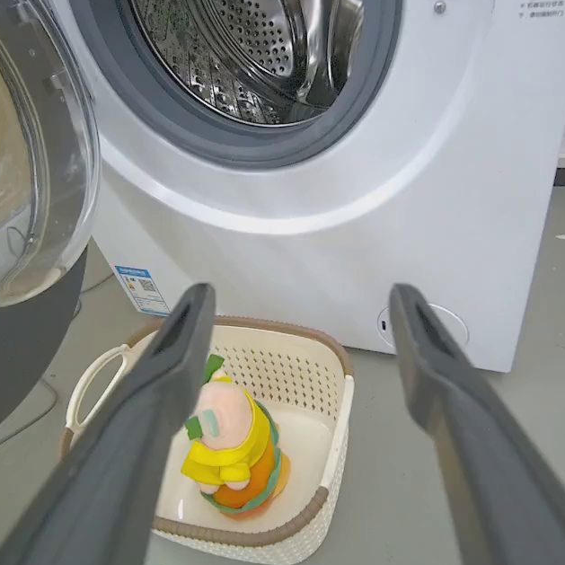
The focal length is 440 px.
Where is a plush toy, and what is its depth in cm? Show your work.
Location: (237, 465)
Edges: (187, 475), (264, 408)
Size in the image = sqrt((264 - 187)**2 + (475 - 408)**2) = 102 px
Physical size ~ 10.6 cm
Distance from the camera = focal length * physical size / size in the image = 440 * 10.6 / 102 = 45.7 cm
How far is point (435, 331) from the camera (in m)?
0.097
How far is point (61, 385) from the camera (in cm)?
73.3
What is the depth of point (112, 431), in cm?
6.8
